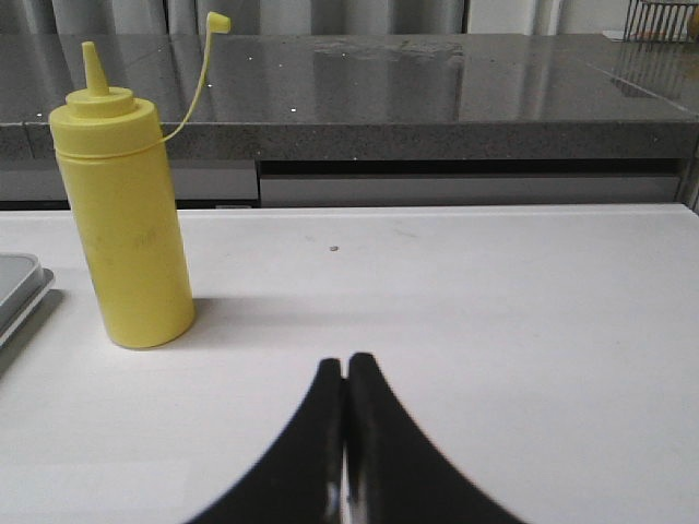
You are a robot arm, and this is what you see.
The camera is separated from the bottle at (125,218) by 33.1 centimetres.
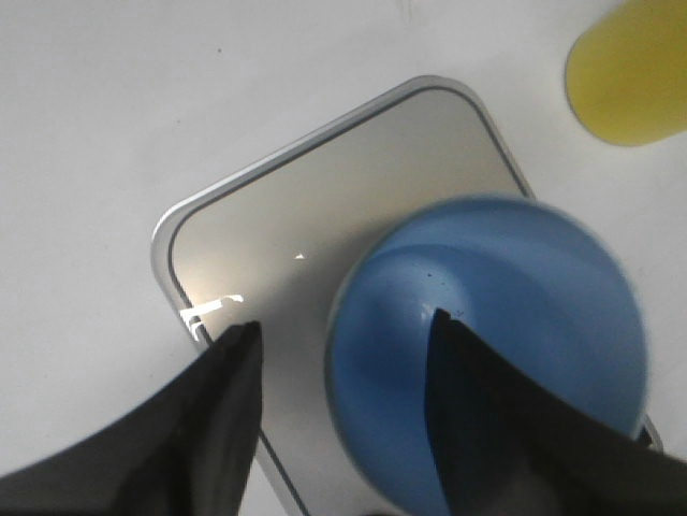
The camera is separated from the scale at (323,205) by 19.7 centimetres.
